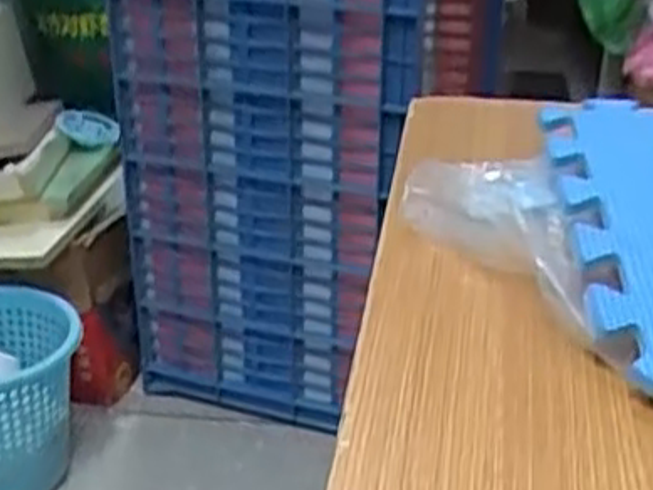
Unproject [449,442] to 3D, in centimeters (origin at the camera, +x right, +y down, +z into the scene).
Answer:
(5.1, 8.2, 44.8)

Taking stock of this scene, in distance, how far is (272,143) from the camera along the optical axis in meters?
1.66

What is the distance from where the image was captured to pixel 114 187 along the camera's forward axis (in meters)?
1.79

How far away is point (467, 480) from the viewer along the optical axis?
1.391 ft

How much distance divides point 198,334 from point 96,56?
20.30 inches

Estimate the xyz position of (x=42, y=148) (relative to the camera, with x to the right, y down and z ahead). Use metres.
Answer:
(-0.507, -0.173, 1.891)

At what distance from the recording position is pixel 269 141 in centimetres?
165.9

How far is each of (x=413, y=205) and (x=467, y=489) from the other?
24.8 cm

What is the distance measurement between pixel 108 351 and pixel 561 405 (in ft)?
4.89

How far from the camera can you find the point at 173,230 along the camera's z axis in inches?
69.98

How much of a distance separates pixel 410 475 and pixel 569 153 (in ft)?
0.99

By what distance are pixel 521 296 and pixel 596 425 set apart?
9.5 centimetres

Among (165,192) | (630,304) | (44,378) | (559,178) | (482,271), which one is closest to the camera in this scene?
(630,304)

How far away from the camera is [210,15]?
65.12 inches

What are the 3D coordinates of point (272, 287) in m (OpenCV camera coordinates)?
(-0.088, 0.070, 1.754)

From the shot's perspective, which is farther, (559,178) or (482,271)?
(559,178)

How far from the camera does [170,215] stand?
1763mm

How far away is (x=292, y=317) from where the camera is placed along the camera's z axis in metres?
1.76

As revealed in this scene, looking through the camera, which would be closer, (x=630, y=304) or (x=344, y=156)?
(x=630, y=304)

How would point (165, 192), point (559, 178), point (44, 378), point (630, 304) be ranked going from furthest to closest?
point (165, 192) > point (44, 378) > point (559, 178) > point (630, 304)

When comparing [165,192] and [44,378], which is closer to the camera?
[44,378]

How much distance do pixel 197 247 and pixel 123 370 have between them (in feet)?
0.97

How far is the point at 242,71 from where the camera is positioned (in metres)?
1.77
